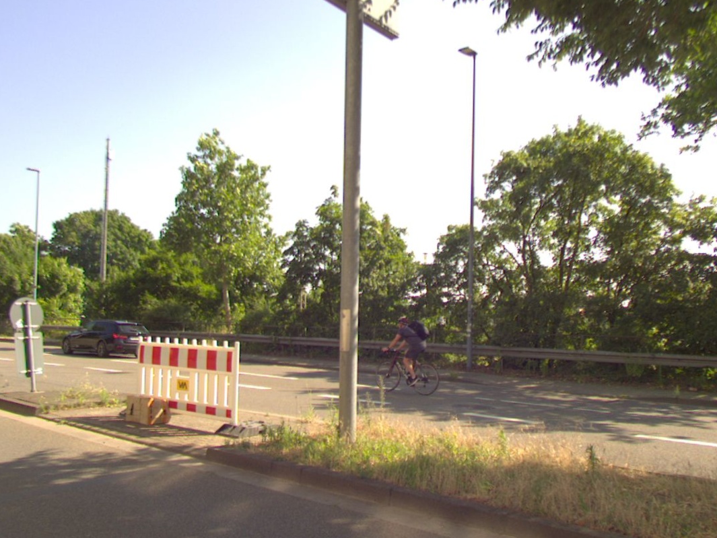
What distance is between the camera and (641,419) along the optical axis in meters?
10.5

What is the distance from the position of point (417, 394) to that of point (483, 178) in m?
11.4

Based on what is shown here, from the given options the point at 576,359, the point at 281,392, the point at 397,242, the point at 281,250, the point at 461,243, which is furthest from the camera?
the point at 281,250

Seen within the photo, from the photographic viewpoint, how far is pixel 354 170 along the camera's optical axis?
7.38m

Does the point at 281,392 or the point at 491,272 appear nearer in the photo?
the point at 281,392

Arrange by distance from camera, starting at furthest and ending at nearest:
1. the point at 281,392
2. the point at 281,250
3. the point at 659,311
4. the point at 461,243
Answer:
the point at 281,250, the point at 461,243, the point at 659,311, the point at 281,392

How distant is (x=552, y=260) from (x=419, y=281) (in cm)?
481

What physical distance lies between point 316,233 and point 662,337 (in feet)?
44.4

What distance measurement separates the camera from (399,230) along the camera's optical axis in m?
28.9

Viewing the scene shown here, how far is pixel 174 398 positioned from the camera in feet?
29.2

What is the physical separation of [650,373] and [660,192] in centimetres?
545

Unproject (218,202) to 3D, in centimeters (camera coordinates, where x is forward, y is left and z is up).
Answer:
(3075, 643, 295)

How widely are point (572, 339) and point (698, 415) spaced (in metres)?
10.8

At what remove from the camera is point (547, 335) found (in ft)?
69.9

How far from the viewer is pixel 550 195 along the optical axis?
23.6 metres

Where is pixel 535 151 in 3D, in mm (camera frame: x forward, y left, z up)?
(23436, -6086, 3929)

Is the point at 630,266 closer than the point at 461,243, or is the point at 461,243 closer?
the point at 630,266

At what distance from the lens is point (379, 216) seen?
29650mm

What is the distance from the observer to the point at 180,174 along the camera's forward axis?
3201 centimetres

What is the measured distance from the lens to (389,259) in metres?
27.2

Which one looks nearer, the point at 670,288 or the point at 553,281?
the point at 670,288

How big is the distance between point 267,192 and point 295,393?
20577mm

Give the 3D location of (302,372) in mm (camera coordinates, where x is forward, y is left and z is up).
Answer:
(19289, 1621, -2917)
